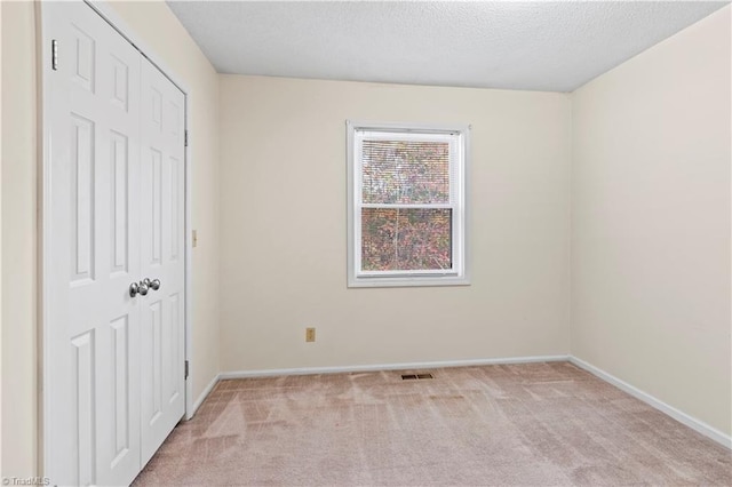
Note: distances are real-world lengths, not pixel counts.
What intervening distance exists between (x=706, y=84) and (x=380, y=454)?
2.83m

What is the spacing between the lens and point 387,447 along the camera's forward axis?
212 cm

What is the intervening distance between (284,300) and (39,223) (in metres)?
2.09

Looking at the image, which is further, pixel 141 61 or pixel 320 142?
pixel 320 142

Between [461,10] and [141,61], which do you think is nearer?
[141,61]

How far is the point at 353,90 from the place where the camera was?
10.6ft

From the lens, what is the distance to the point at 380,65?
2.90m

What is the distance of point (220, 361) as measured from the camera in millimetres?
3119

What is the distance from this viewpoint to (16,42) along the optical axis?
110 centimetres

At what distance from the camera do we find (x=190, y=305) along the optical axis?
2422 millimetres

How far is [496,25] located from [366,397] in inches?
101

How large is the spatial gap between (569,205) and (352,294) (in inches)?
82.9

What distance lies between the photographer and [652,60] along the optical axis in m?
2.61

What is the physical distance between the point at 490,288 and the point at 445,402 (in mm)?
1168

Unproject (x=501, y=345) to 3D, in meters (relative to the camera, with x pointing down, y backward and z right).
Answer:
(0.92, -3.45, 1.21)

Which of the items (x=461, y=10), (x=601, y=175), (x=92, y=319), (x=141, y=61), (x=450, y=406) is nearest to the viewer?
(x=92, y=319)

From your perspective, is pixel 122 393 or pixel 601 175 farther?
pixel 601 175

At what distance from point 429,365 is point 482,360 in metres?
0.48

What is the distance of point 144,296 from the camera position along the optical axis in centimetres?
187

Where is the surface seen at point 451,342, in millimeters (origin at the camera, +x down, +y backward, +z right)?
(869, -3387, 749)

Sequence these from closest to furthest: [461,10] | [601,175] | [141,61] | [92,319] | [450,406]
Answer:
[92,319] < [141,61] < [461,10] < [450,406] < [601,175]

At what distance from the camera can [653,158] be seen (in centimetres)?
261

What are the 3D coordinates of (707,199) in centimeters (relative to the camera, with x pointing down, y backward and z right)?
(-26, -225, 199)
